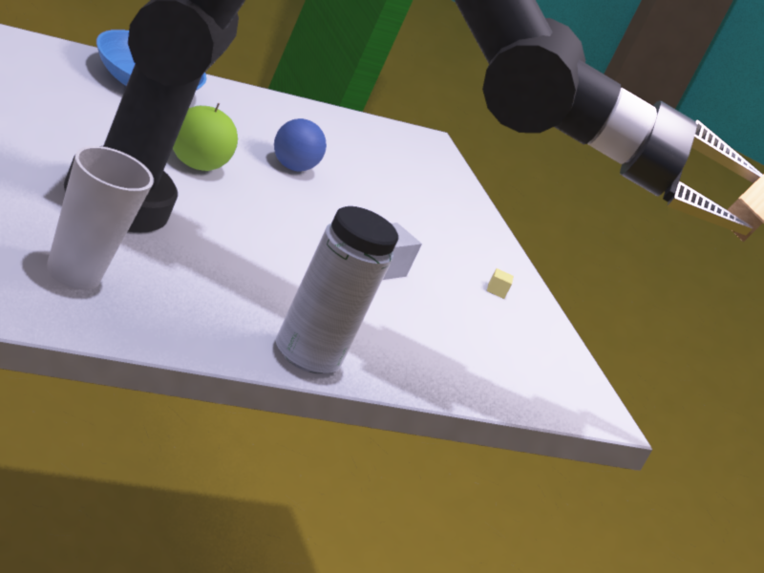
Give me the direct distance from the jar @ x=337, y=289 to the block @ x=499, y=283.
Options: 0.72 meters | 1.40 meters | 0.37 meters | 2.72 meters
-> 0.37 meters
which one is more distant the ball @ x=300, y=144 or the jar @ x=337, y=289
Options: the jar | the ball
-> the ball
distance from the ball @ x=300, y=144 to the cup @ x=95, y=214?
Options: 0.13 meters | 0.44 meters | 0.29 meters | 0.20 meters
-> 0.44 meters
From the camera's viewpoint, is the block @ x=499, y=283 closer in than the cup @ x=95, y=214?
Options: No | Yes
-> No
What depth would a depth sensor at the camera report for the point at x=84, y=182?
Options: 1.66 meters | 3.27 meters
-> 1.66 meters
